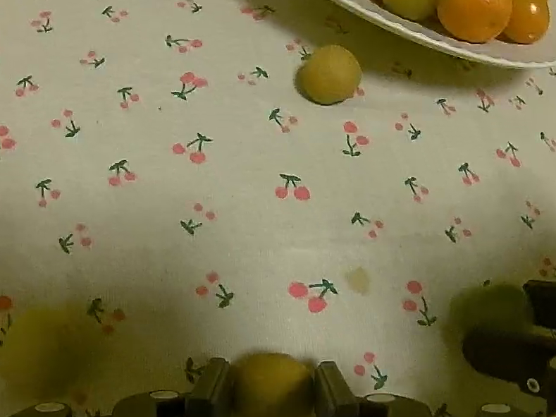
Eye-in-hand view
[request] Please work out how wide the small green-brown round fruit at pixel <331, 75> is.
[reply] 2.5 cm
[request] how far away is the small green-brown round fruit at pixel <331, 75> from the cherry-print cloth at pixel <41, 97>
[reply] 12.9 cm
